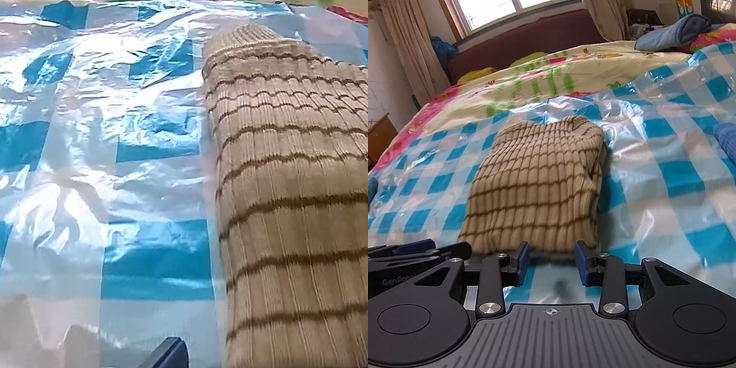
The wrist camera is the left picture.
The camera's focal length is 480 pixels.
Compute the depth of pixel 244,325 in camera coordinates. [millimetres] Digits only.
187
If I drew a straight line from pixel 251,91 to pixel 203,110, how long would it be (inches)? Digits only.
2.4
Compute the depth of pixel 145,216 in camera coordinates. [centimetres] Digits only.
27.3
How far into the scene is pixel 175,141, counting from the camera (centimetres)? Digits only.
32.8
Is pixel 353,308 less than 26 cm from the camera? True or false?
true
